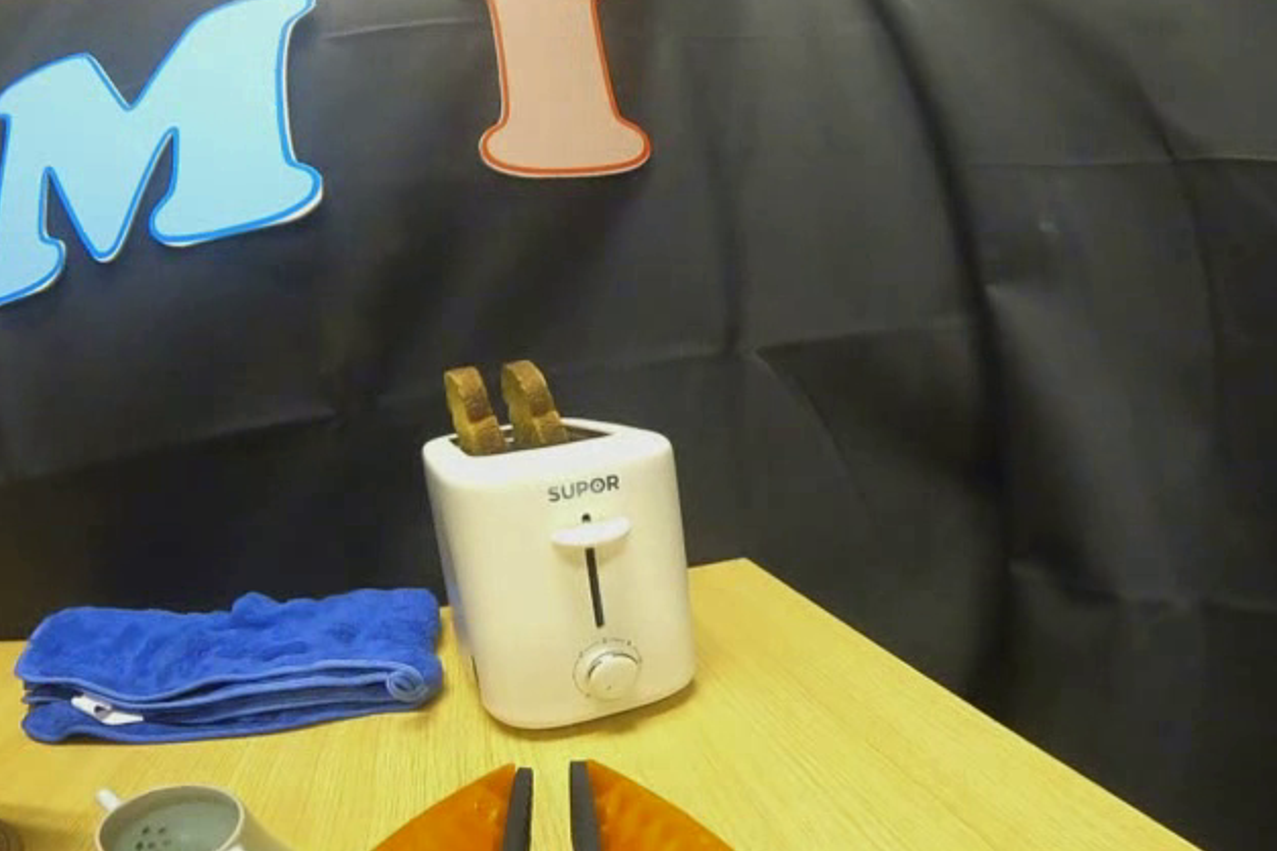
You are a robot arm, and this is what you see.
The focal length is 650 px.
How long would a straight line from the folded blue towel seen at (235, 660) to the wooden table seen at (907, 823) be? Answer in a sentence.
That's roughly 39.2 centimeters.
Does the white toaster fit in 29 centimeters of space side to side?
Yes
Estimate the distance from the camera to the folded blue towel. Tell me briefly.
38.0 centimeters or so.
